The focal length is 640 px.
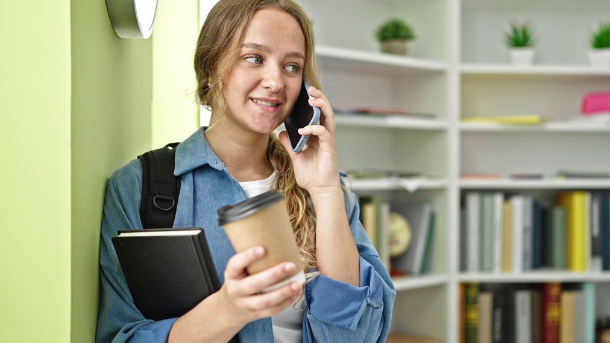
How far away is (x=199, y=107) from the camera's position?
180 cm

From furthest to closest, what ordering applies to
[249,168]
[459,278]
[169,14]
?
[459,278]
[169,14]
[249,168]

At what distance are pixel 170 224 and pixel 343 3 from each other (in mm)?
2098

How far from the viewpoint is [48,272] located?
0.90 m

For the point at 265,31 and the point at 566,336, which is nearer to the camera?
the point at 265,31

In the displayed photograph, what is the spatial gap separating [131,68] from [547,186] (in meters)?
2.12

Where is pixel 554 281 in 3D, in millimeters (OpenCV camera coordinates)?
(1166, 512, 2949)

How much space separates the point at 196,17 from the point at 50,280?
1.15 m

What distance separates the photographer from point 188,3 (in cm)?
183

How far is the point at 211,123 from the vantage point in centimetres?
128

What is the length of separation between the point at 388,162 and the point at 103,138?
217 cm

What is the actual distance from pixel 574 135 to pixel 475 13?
2.66ft

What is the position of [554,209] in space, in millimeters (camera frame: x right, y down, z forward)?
(1184, 180, 3008)

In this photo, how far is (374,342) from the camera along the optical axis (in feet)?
3.87

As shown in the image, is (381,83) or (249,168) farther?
(381,83)

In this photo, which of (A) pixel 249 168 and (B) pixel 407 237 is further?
(B) pixel 407 237

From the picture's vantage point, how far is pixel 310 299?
1138mm

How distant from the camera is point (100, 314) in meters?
1.08

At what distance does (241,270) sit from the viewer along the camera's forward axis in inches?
31.9

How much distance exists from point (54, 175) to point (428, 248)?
2281 millimetres

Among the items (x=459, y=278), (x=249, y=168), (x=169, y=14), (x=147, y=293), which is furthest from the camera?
(x=459, y=278)

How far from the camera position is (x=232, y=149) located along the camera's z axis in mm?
1265

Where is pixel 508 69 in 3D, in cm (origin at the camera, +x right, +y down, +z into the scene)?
(93, -46, 290)
